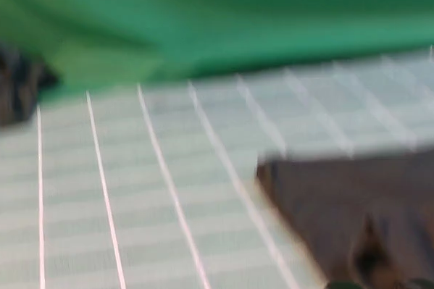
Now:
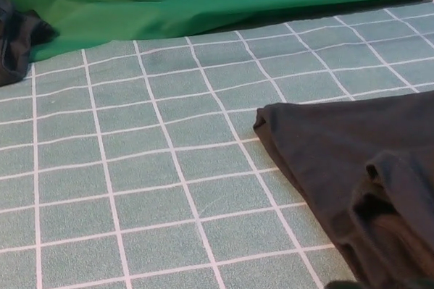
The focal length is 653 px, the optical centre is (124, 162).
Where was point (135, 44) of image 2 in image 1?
[139, 88]
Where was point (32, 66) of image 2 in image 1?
[38, 107]
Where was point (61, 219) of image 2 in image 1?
[65, 265]
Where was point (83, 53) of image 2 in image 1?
[88, 96]
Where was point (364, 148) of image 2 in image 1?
[362, 197]
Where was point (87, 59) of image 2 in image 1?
[91, 103]
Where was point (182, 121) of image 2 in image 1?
[184, 166]
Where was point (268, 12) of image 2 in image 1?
[269, 58]
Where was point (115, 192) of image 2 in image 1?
[118, 238]
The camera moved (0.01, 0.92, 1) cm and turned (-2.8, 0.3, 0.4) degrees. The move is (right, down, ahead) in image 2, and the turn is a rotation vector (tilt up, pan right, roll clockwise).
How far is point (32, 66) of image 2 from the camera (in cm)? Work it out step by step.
In image 1: (38, 107)
Lens distortion: small
With the camera's turn undone = (38, 107) rotated by (2.8, -0.3, -0.4) degrees = (34, 75)
Parallax in y = 75 - 66 = 9 px, too small to triangulate
Estimated depth ~ 59.2 cm
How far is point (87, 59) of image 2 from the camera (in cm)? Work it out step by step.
In image 1: (91, 103)
Lens distortion: small
With the camera's turn undone = (91, 103) rotated by (2.8, -0.3, -0.4) degrees = (87, 71)
Parallax in y = 71 - 59 = 12 px
Pixels from centre = 71 - 162 = -91 px
Depth = (focal length * move down - pixels from centre * move ahead) / parallax = (653 * 0.92 - (-91) * 1) / 12 = (600.76 - (-91)) / 12 = 691.76 / 12 = 57.6 cm
